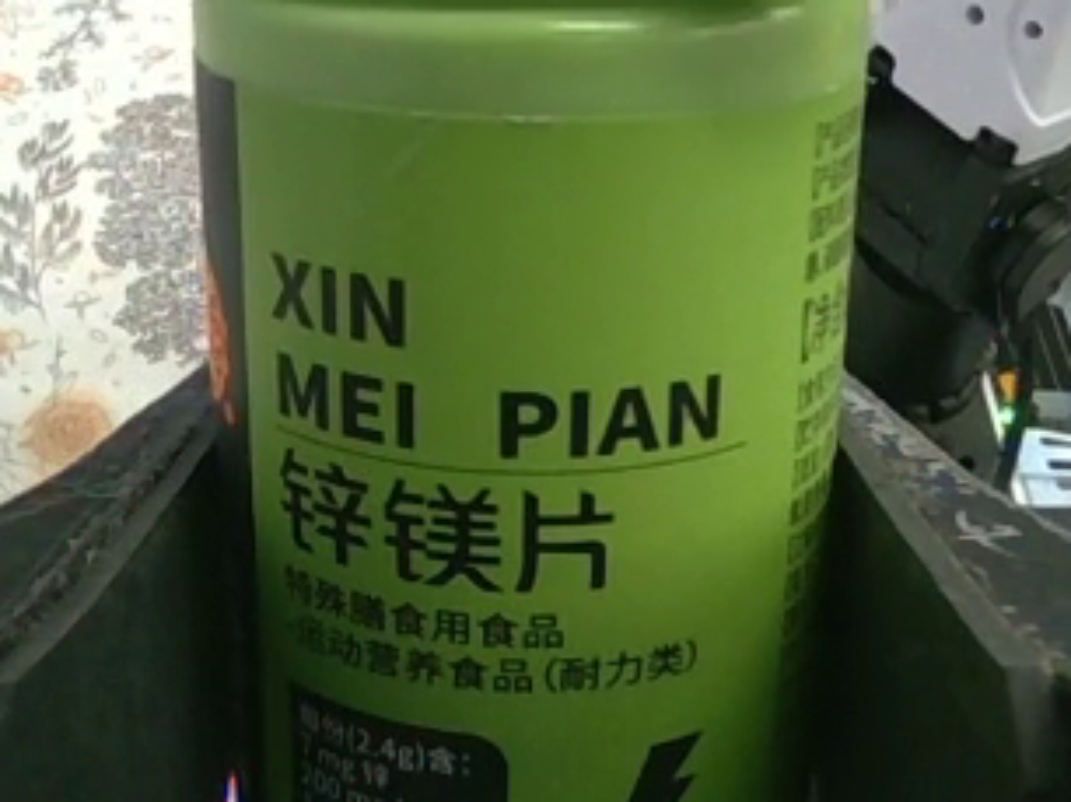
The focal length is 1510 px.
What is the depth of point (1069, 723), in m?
0.068
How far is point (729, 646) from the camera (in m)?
0.106
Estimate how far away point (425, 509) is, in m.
0.099
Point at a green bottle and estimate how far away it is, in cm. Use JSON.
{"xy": [533, 50], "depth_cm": 9.0}
